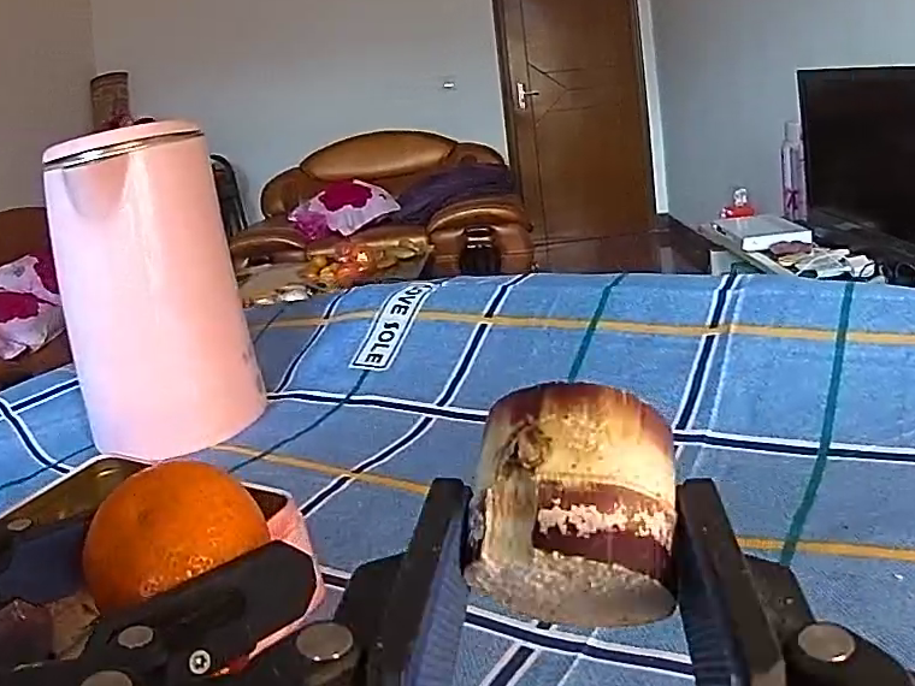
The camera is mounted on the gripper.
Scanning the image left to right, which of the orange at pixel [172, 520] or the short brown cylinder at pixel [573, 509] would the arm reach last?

the short brown cylinder

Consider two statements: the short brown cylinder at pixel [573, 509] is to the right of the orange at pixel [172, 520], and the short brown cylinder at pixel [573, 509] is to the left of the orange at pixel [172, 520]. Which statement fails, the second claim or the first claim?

the second claim

